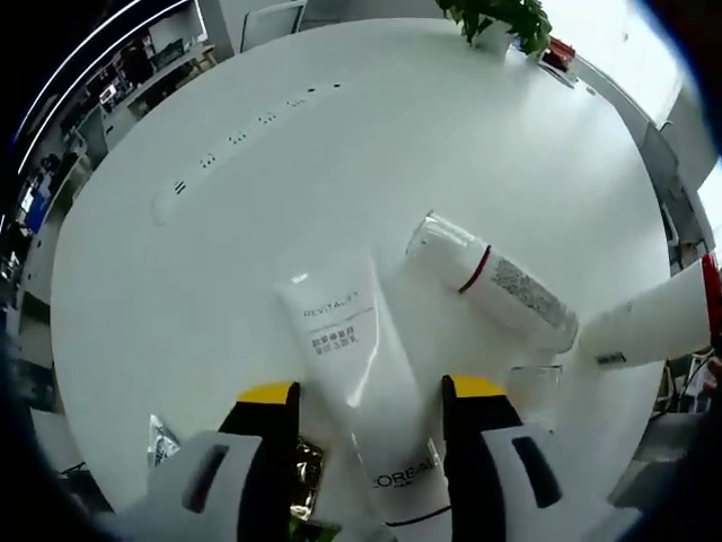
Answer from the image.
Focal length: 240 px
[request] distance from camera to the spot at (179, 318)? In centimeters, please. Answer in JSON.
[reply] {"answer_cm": 13.6}
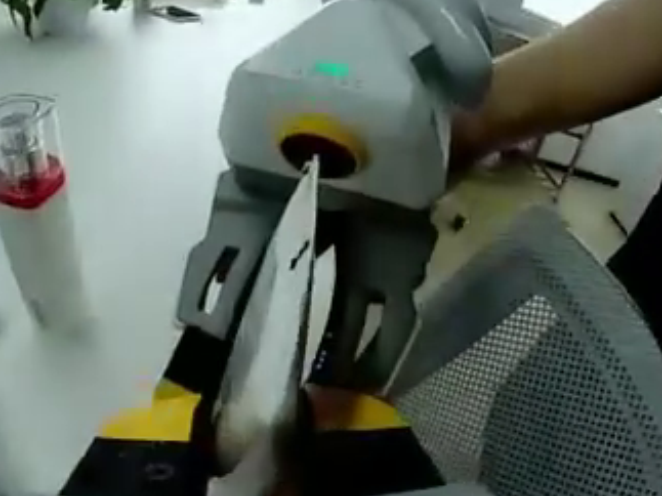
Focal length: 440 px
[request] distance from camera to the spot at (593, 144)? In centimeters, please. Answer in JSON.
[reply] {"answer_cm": 253.3}
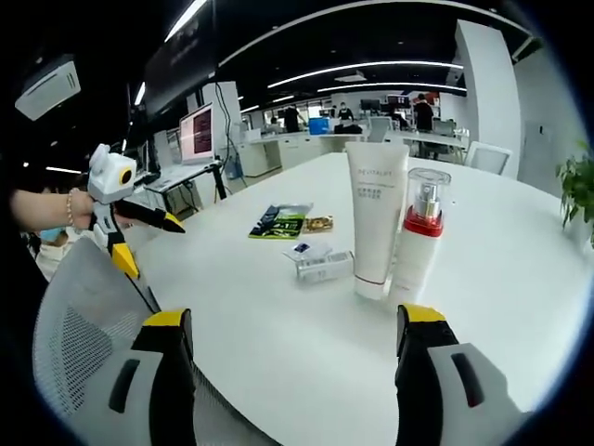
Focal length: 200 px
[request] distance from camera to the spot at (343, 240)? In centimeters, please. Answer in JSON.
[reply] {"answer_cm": 35.8}
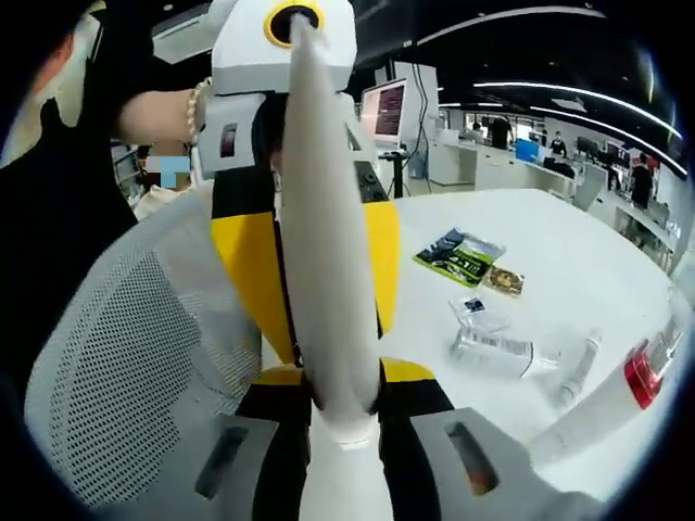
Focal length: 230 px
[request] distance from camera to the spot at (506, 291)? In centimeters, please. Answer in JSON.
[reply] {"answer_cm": 26.5}
